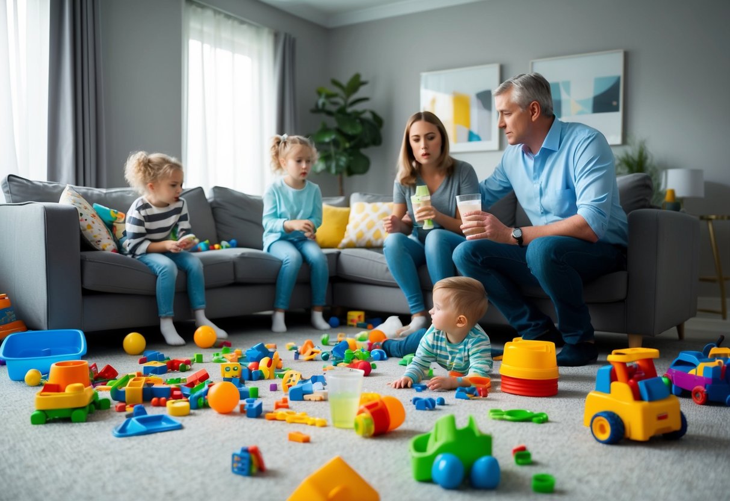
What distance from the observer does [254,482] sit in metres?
1.26

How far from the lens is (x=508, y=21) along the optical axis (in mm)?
5637

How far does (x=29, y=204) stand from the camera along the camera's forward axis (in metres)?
2.73

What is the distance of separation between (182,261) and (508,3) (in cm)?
400

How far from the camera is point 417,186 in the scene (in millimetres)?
2896

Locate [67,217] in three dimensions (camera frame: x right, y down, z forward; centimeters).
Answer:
(-126, -14, 268)

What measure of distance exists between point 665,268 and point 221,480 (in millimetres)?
2110

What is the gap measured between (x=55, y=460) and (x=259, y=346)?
1172 mm

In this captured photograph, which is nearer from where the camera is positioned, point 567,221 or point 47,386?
point 47,386

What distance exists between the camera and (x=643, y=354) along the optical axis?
1565 millimetres

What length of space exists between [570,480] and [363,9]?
230 inches

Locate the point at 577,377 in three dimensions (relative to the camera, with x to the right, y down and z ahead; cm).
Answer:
(77, 46, 228)

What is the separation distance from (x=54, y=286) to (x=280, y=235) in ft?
4.36

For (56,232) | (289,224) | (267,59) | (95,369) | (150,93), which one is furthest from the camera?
(267,59)

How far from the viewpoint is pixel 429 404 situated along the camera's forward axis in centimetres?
182

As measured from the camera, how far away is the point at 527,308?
274 centimetres

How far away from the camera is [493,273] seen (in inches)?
107

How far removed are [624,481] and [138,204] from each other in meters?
2.58

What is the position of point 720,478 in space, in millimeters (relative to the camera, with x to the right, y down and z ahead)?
(733, 469, 1305)

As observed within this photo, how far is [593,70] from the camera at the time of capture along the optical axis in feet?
17.1

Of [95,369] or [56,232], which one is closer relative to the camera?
[95,369]

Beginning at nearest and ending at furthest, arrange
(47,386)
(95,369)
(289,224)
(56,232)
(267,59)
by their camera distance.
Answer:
(47,386) < (95,369) < (56,232) < (289,224) < (267,59)

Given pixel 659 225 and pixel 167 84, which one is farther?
pixel 167 84
